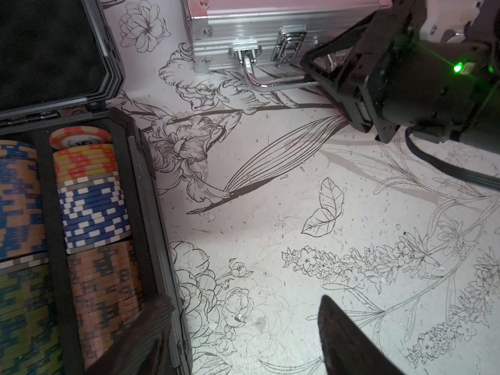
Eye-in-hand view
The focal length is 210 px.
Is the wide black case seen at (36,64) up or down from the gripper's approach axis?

Up

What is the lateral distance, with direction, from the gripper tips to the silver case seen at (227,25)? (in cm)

Left 1.6 centimetres

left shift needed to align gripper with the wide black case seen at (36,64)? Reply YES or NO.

YES

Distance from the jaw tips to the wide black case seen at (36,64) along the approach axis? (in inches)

4.8 inches

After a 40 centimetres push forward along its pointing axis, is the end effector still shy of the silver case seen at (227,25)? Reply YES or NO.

NO

